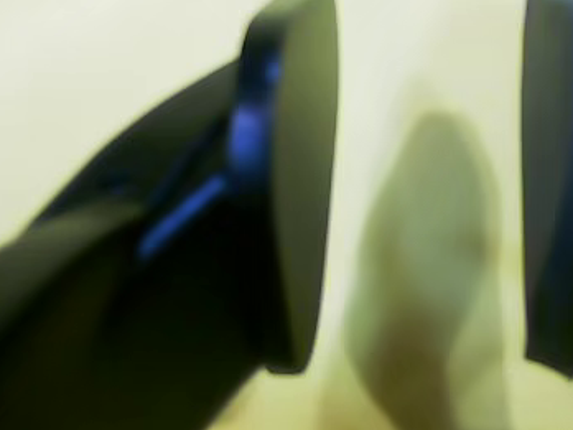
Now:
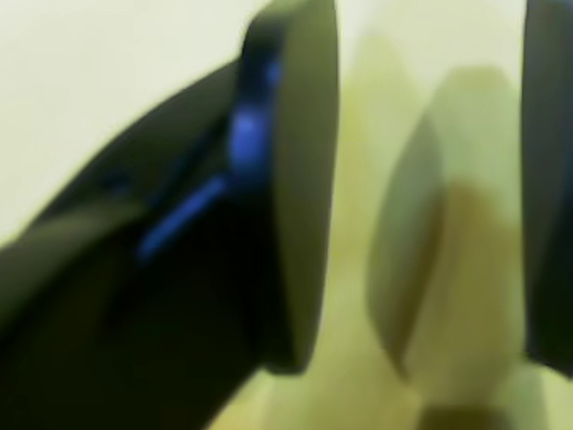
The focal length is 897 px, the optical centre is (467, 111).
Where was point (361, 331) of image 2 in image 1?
[355, 334]
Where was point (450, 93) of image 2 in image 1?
[438, 118]
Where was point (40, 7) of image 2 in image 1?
[72, 41]
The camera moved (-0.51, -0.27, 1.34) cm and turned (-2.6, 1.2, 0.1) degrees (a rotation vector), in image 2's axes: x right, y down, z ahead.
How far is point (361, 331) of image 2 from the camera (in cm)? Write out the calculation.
Match in image 1: (355, 334)
Lens distortion: small
With the camera's turn undone = (355, 334) rotated by (2.6, -1.2, -0.1) degrees = (337, 292)
Parallax in y = 292 - 331 = -39 px
Pixels from centre = 292 - 111 = 181 px
Depth = (focal length * move down - pixels from centre * move ahead) / parallax = (897 * (-0.27) - 181 * 1.34) / (-39) = (-242.19 - 242.54) / (-39) = -484.73 / (-39) = 12.4 cm
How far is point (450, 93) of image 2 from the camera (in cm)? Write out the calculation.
Match in image 1: (438, 118)
Lens distortion: small
With the camera's turn undone = (438, 118) rotated by (2.6, -1.2, -0.1) degrees = (419, 77)
Parallax in x = 419 - 450 = -31 px
Pixels from centre = 419 - 467 = -48 px
Depth = (focal length * move right - pixels from centre * move ahead) / parallax = (897 * (-0.51) - (-48) * 1.34) / (-31) = (-457.47 - (-64.32)) / (-31) = -393.15 / (-31) = 12.7 cm
